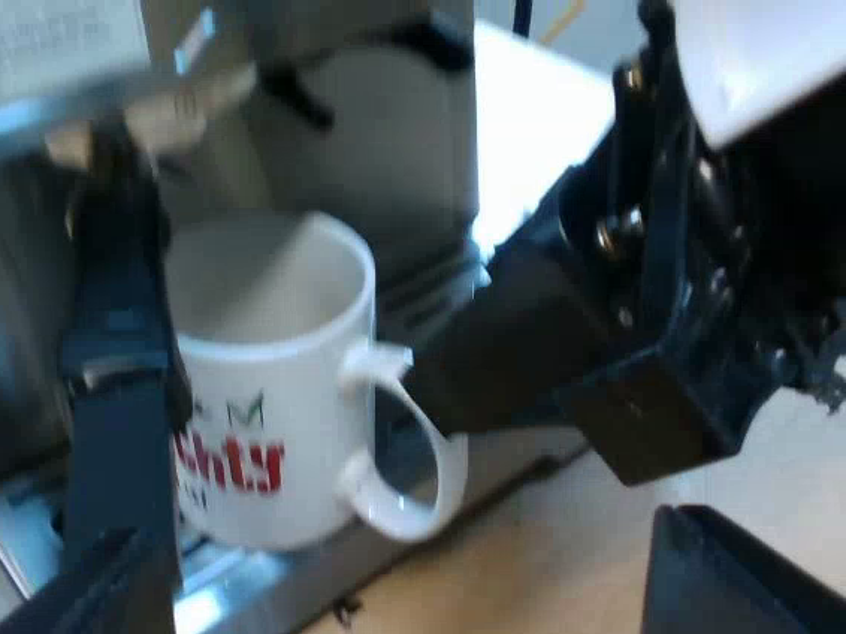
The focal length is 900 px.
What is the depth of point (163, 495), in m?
0.172
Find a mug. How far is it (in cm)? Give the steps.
Position in the image: (269, 290)
Endpoints: (310, 214), (324, 536)
Size in pixels = √((324 − 310)² + (536 − 214)²) = 322 px
Actual size ≈ 11.7 cm
Distance from the camera = focal length × actual size ÷ size in pixels = 900 × 11.7 ÷ 322 = 32.7 cm
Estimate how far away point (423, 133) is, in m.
0.438
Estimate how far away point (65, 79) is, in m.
0.198
